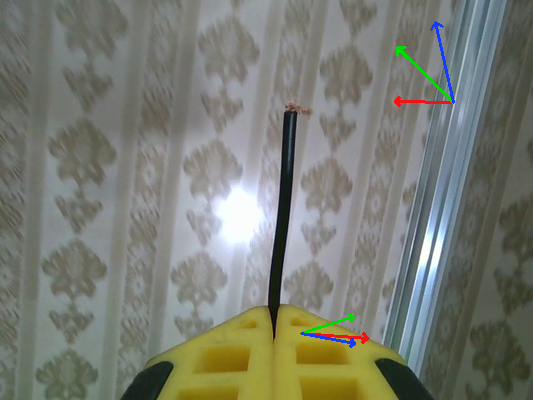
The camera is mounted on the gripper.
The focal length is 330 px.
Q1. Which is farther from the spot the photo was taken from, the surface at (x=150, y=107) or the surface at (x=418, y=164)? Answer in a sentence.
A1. That would be the surface at (x=418, y=164).

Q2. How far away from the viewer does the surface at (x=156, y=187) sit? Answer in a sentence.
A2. I'd say 37.0 cm.

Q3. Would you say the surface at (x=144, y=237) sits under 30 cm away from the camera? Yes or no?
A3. No.

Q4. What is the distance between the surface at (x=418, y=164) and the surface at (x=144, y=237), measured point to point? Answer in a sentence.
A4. That's roughly 35.5 cm.

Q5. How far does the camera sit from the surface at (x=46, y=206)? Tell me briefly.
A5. Maybe 35.1 cm.

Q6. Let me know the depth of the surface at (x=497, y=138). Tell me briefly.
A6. 35.7 cm or so.

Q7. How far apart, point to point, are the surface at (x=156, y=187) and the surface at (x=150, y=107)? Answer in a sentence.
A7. It's about 8.9 cm.

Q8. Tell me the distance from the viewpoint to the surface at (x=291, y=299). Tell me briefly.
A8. Somewhere near 42.4 cm.

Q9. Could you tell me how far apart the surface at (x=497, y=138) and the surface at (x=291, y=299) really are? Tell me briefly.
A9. Somewhere around 30.6 cm.

